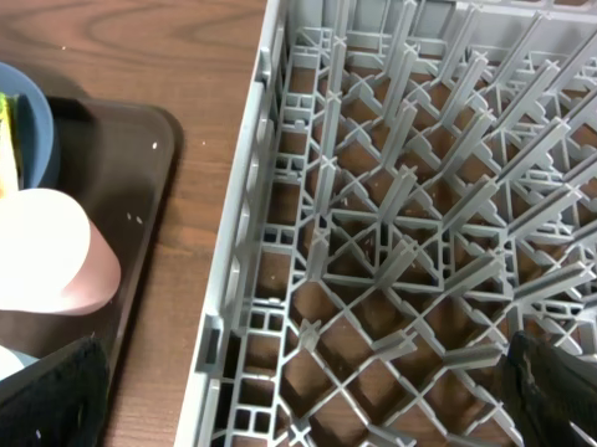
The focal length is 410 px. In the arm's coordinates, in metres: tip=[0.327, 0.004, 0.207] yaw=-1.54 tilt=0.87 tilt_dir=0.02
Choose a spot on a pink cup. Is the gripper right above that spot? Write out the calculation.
Pink cup: pixel (37, 266)
Spot straight below the gripper: (296, 396)
Offset right in the image ≈ -0.152 m
Offset up in the image ≈ 0.067 m
Image right, in the arm's axes = (cos(yaw), sin(yaw)) = (cos(-1.54), sin(-1.54)) = (0.031, -1.000)
Image up, in the arm's axes = (-sin(yaw), cos(yaw)) = (1.000, 0.031)
Move = offset right × image right + offset up × image up = -0.152 × (0.031, -1.000) + 0.067 × (1.000, 0.031) = (0.062, 0.154) m
New position = tip + move = (0.327, 0.004) + (0.062, 0.154) = (0.389, 0.158) m
Distance to move = √(0.062² + 0.154²) = 0.166 m
Lined up (within 0.02 m)? 0.166 ≥ 0.02, so no
